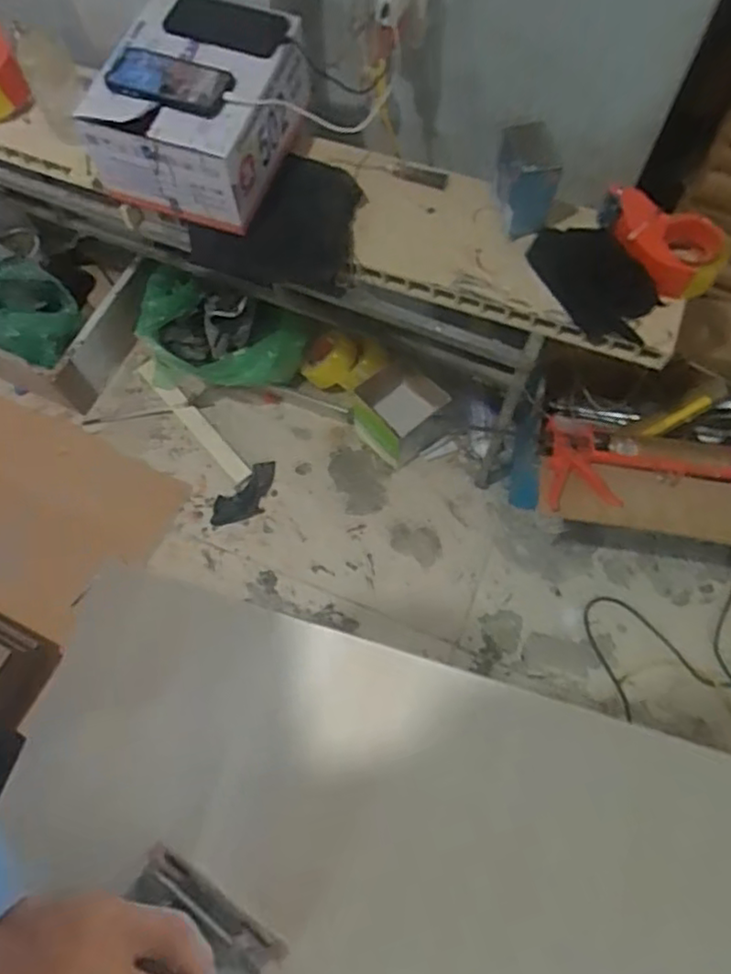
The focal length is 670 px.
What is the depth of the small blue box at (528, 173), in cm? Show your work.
Edges: (505, 126), (537, 231)
Real span ≈ 14.8 cm
Apparent span = sqrt((537 - 505)^2 + (231 - 126)^2) = 110 px
Distance = focal length * real span / apparent span = 670 * 14.8 / 110 = 90.1 cm
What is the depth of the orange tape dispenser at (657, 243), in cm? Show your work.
Edges: (601, 212), (724, 264)
Real span ≈ 17.8 cm
Apparent span = sqrt((724 - 601)^2 + (264 - 212)^2) = 134 px
Distance = focal length * real span / apparent span = 670 * 17.8 / 134 = 89.0 cm
